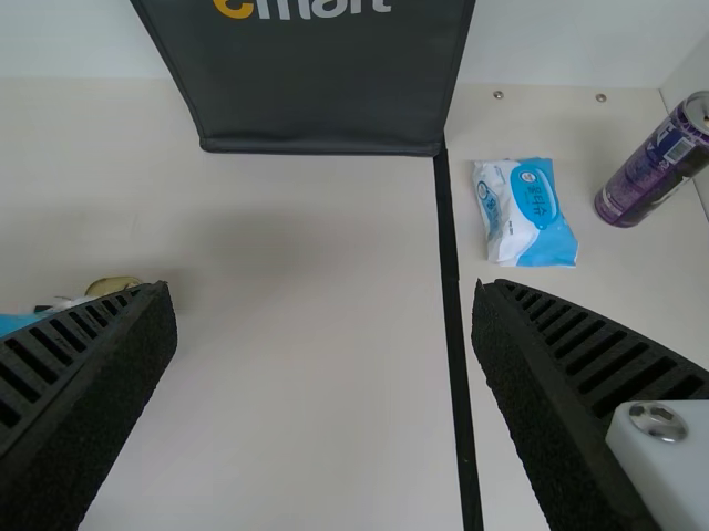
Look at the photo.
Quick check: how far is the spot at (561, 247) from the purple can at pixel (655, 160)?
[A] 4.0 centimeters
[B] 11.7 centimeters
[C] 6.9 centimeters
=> [B]
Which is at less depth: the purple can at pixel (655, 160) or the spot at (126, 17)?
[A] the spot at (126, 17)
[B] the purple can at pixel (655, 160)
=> [B]
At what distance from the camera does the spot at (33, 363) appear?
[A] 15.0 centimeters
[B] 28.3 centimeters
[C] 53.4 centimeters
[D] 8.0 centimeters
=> [D]
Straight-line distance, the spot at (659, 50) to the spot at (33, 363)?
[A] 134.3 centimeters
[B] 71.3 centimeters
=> [B]
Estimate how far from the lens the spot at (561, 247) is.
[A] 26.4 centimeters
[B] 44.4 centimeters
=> [B]
